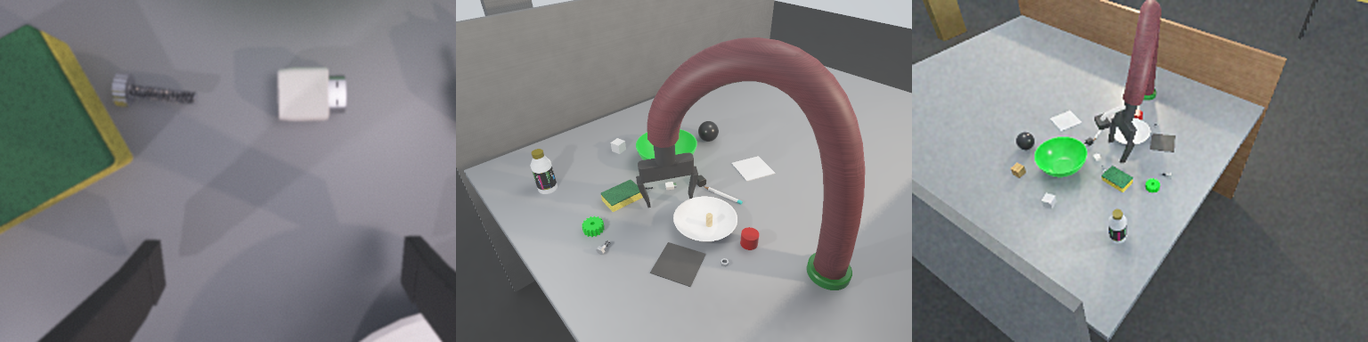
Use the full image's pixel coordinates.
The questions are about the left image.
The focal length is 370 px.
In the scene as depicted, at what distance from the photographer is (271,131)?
0.557 ft

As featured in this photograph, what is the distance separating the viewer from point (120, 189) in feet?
0.583

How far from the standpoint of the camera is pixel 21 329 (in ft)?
0.614

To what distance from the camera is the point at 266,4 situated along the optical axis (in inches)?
6.50

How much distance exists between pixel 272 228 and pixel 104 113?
0.300 ft

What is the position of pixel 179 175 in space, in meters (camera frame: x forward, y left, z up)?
(0.175, 0.022, -0.002)

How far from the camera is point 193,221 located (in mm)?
176

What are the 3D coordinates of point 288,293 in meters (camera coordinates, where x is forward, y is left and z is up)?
(0.176, -0.029, -0.059)

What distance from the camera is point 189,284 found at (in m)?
0.179

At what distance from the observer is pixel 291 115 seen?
15.6 cm

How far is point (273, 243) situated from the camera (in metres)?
0.174

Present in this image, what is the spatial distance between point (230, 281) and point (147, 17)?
127 millimetres
